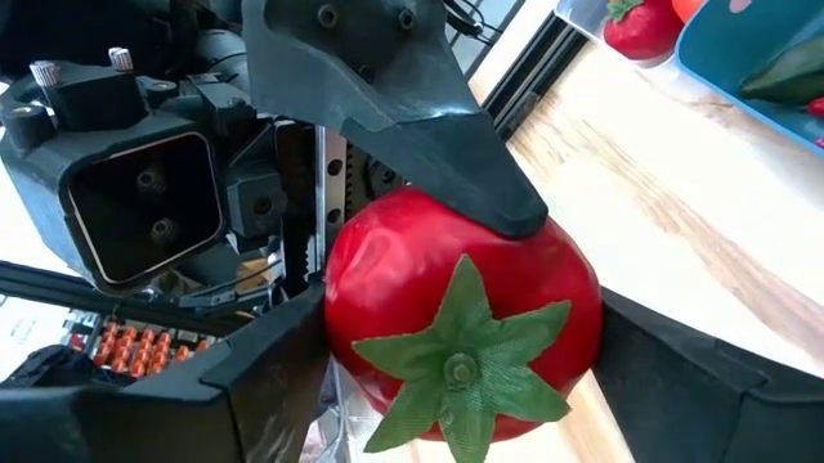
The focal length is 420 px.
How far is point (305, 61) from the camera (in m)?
0.099
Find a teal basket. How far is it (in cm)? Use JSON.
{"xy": [730, 43], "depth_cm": 29.9}
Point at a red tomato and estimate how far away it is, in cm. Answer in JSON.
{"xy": [402, 243], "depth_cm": 8.7}
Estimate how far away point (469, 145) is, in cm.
9.2
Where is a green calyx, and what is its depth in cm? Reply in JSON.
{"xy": [458, 362], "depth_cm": 8.2}
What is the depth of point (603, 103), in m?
0.433
